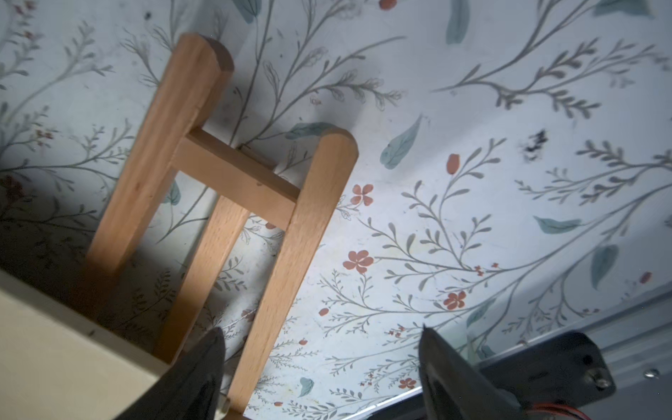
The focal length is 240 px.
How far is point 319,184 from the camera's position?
0.363 feet

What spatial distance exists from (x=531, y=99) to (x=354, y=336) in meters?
0.183

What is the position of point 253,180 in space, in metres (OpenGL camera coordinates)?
(-0.040, 0.013, -0.113)

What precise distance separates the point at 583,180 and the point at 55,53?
0.977 feet

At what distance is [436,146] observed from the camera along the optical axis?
137 millimetres

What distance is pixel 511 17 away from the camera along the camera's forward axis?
114 mm

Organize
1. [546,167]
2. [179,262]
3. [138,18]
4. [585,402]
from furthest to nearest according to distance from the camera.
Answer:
[585,402] > [179,262] > [546,167] > [138,18]

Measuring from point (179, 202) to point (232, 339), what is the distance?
116 millimetres

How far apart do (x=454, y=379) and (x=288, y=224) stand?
0.087 meters

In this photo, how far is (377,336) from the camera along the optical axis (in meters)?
0.193

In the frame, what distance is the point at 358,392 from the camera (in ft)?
0.720

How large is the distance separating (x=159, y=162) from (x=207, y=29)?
0.066m

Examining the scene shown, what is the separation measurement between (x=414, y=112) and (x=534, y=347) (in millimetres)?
196

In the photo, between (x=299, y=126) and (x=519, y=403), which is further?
(x=519, y=403)

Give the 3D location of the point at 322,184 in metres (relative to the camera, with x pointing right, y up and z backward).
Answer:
(-0.007, 0.011, -0.111)

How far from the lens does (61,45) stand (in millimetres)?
116

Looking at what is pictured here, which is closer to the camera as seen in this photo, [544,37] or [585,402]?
[544,37]

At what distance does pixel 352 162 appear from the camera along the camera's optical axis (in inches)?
4.14

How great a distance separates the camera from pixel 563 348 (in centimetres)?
18.8

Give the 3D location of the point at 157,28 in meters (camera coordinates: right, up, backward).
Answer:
(-0.090, 0.085, -0.114)

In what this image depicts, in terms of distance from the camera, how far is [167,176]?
117 millimetres

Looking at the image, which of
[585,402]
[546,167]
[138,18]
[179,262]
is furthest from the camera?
[585,402]
